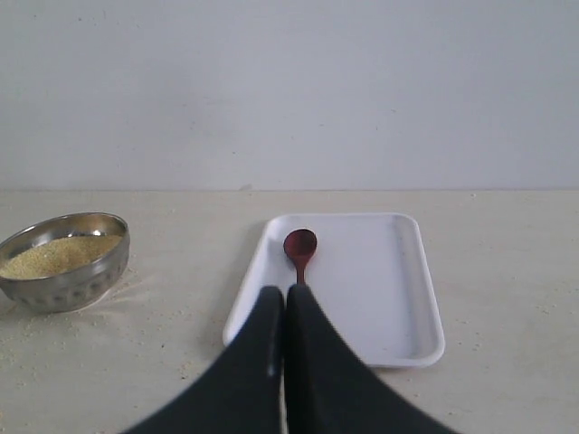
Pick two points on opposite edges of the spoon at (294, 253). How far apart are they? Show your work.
Actual size ~ 3.4 cm
Edges: (284, 250), (310, 259)
Apparent size = sqrt((310 - 284)**2 + (259 - 250)**2) = 28 px
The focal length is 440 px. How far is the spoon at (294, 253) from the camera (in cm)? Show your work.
Distance = focal length * actual size / apparent size = 440 * 3.4 / 28 = 53.4 cm
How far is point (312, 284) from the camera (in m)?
0.485
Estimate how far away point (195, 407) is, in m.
0.065
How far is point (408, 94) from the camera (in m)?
0.604
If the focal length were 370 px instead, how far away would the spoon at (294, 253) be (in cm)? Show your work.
Distance = focal length * actual size / apparent size = 370 * 3.4 / 28 = 44.9 cm
